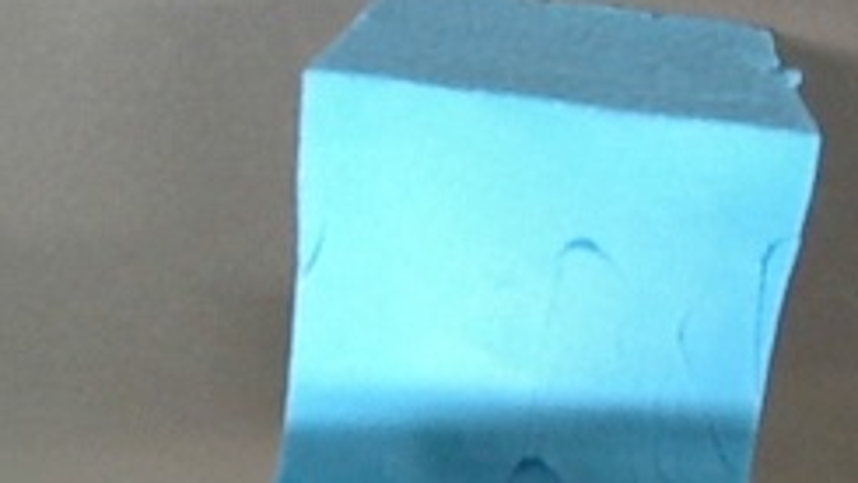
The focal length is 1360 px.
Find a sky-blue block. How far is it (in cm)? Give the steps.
Position in the image: (555, 194)
Opposite edges: (299, 254), (779, 312)
Size in pixels = sqrt((779 - 299)^2 + (312 - 254)^2) = 483 px
Real size: about 5.7 cm
Depth = focal length * real size / size in pixels = 1360 * 5.7 / 483 = 16.0 cm
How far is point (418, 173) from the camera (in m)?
0.156
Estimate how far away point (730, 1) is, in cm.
21.0
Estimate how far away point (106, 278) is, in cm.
22.1
